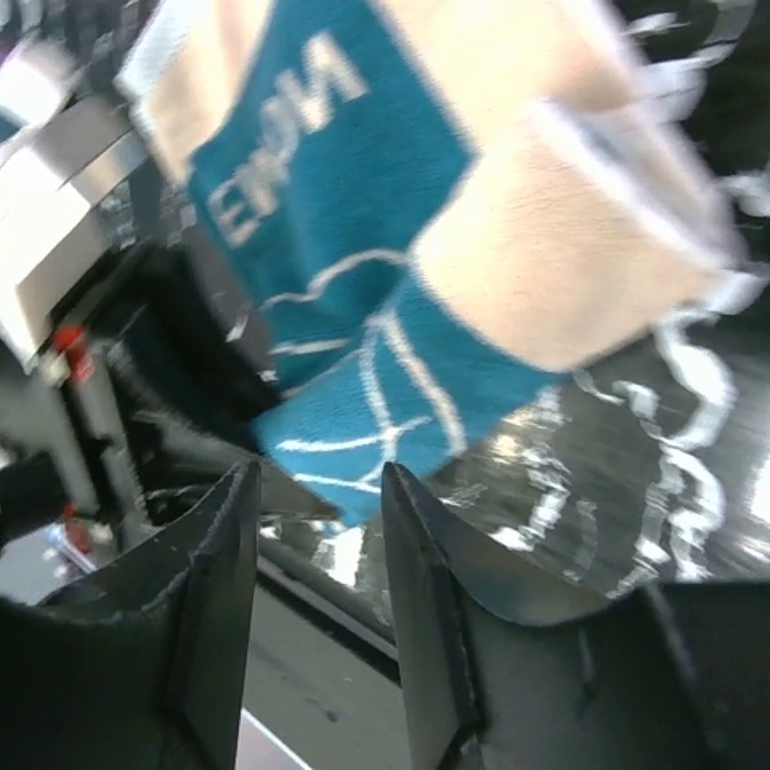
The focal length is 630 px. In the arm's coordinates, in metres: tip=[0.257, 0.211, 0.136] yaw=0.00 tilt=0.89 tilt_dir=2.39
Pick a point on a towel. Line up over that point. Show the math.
Towel: pixel (411, 201)
Going straight down, the gripper lands at: (544, 367)
Error right in the picture ≈ -0.060 m
Error up in the picture ≈ 0.060 m
Picture right, in the arm's axes = (cos(yaw), sin(yaw)) = (cos(0.00), sin(0.00)) = (1.000, 0.000)
Picture up, in the arm's axes = (-sin(yaw), cos(yaw)) = (0.000, 1.000)
Move = error right × picture right + error up × picture up = -0.060 × (1.000, 0.000) + 0.060 × (0.000, 1.000) = (-0.060, 0.060) m
Goal = tip + move = (0.257, 0.211) + (-0.060, 0.060) = (0.197, 0.271) m
Distance to move = √((-0.060)² + 0.060²) = 0.085 m
Lined up already (within 0.02 m)? 0.085 ≥ 0.02, so no
